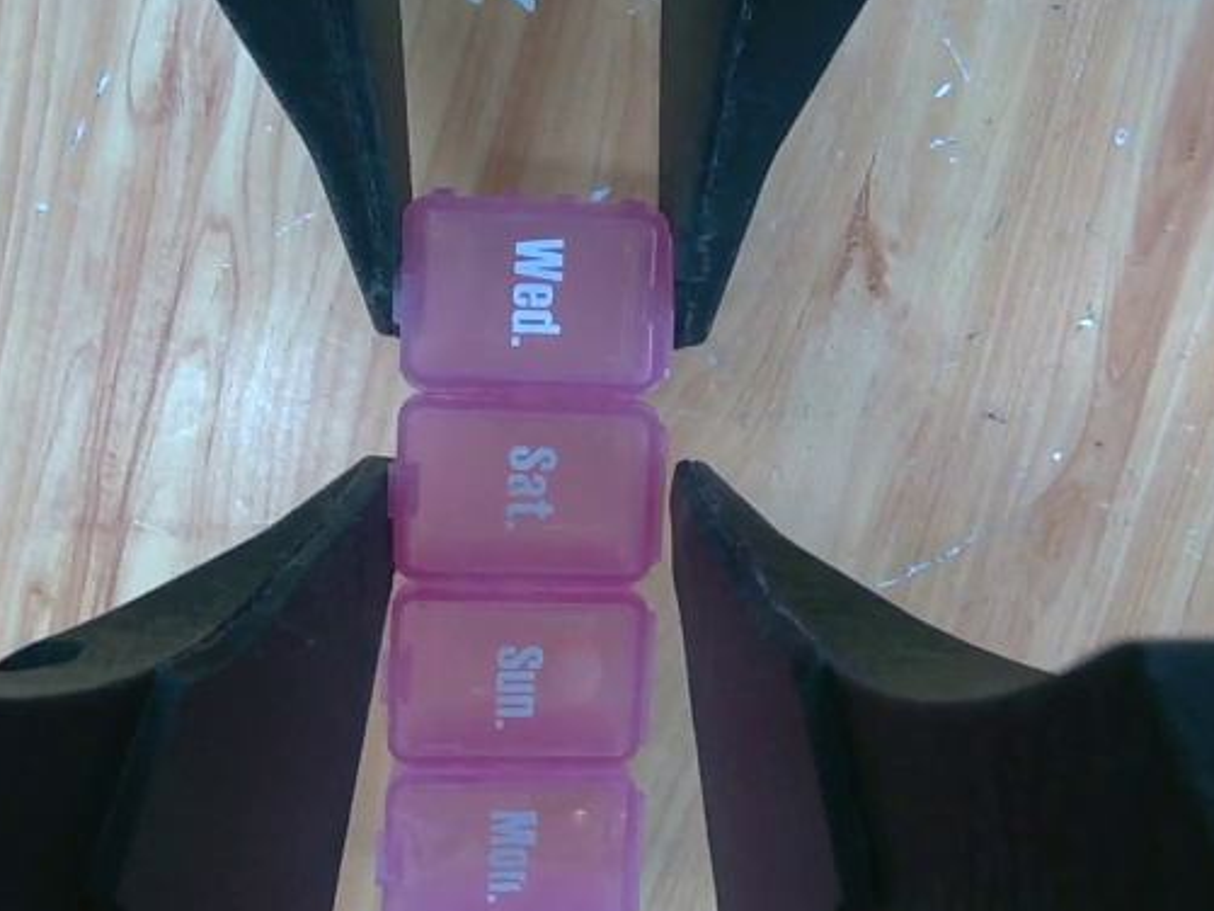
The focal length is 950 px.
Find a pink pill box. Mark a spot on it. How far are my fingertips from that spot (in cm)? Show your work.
Where the fingertips would meet: at (533, 486), depth ≈ 14.9 cm
Pink pill box: at (519, 289), depth ≈ 13.3 cm
Ahead = object depth - fingertip depth = 13.3 - 14.9 = -1.6 cm
Right of the fingertips ≈ -0.1 cm
Down from the fingertips ≈ -3.0 cm
Distance = sqrt(ahead^2 + right^2 + down^2) = sqrt((-1.6)^2 + (-0.1)^2 + (-3.0)^2) = 3.4 cm
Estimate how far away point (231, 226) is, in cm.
18.7
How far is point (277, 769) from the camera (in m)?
0.090
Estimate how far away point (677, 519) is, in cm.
13.8
